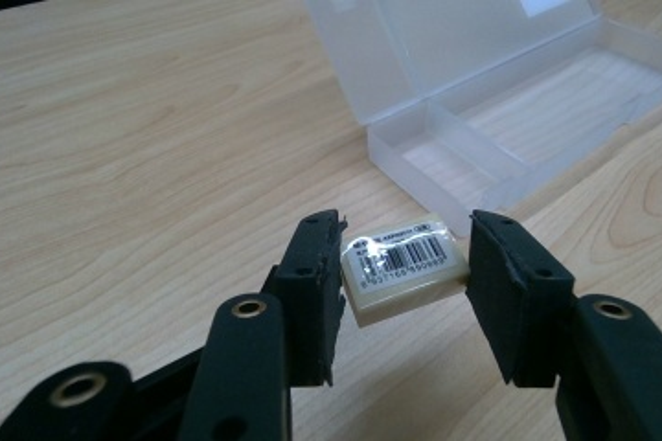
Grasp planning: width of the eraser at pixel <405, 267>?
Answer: 20 millimeters
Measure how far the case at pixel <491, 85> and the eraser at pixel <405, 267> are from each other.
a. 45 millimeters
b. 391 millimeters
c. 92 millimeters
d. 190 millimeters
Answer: d.
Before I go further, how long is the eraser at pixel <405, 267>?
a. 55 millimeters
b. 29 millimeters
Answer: b.
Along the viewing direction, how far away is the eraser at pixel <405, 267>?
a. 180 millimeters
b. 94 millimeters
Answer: b.
